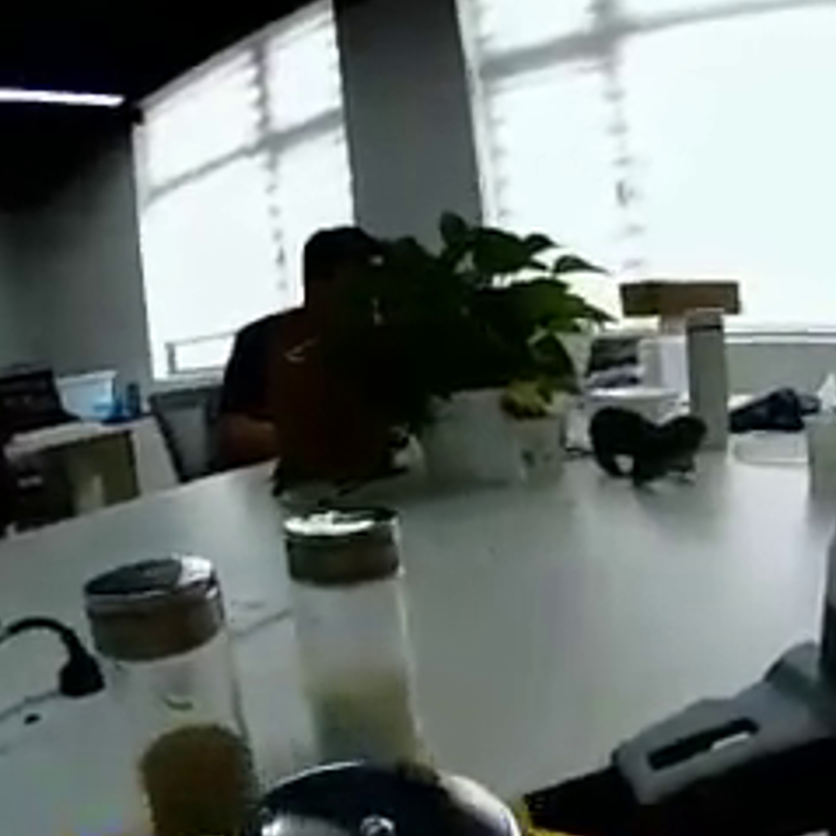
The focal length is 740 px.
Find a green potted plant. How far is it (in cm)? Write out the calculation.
Location: (456, 334)
Edge pixels: (405, 427), (527, 235)
Apparent span = √((527 - 405)² + (427 - 235)²) = 227 px
Actual span ≈ 30.5 cm
Distance = focal length × actual span / apparent span = 740 × 30.5 / 227 = 99.4 cm
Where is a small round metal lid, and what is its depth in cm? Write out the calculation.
Location: (341, 543)
Edge pixels: (285, 545), (397, 545)
Apparent span = 397 - 285 = 112 px
Actual span ≈ 5.0 cm
Distance = focal length × actual span / apparent span = 740 × 5.0 / 112 = 33.0 cm
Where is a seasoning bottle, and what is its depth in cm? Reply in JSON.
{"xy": [155, 610], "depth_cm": 26.0}
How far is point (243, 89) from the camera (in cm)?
330.2
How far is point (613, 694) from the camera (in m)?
0.397
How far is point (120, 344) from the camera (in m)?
4.359
